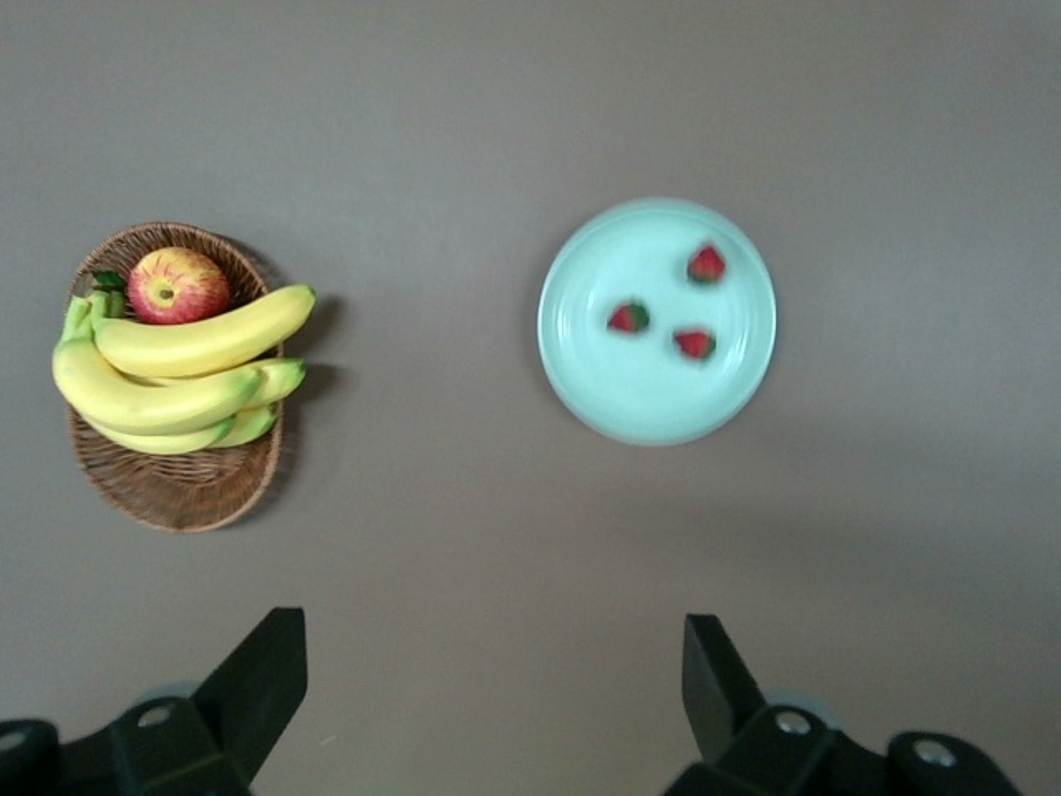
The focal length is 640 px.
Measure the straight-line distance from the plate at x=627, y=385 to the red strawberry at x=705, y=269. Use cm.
Somewhere around 11.7 centimetres.
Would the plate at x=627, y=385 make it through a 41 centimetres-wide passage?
Yes
